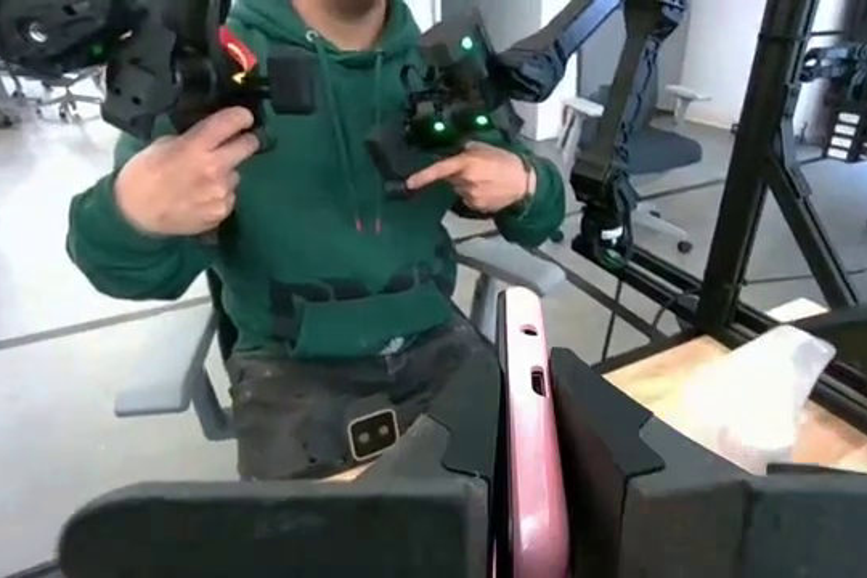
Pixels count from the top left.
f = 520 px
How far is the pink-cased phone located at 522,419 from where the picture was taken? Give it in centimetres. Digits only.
8
